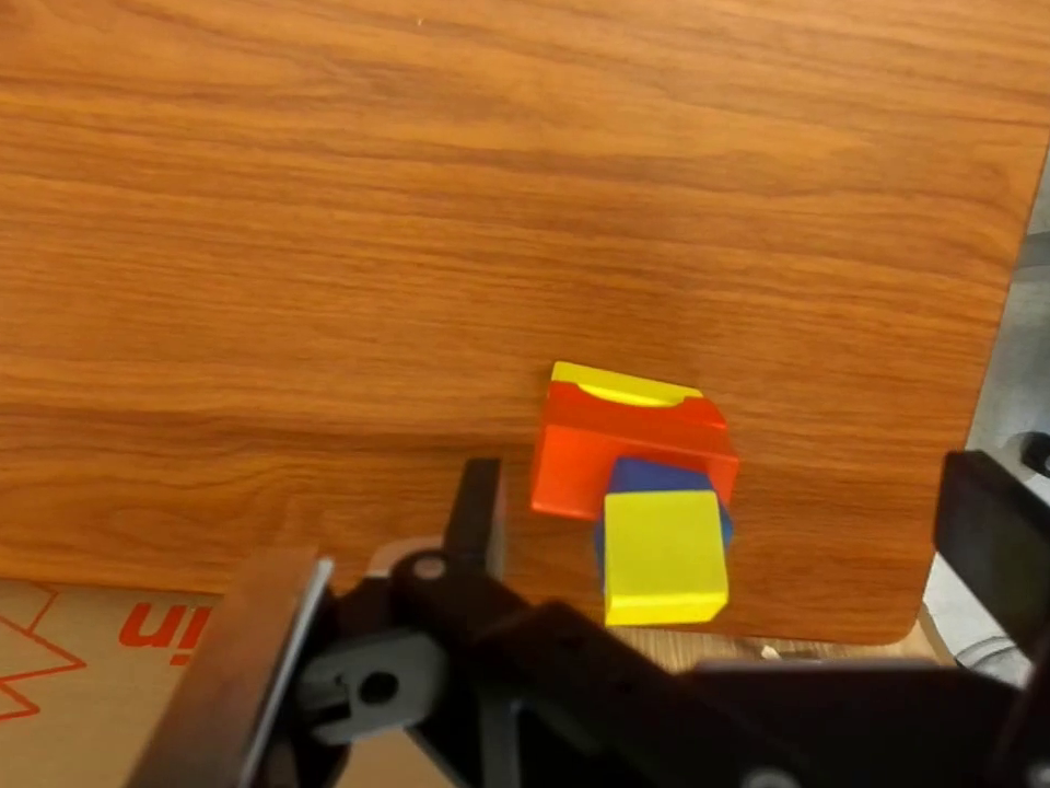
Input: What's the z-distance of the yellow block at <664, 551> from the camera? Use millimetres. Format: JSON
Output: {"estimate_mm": 223}
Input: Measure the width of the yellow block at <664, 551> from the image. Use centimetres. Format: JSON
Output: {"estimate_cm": 3.3}
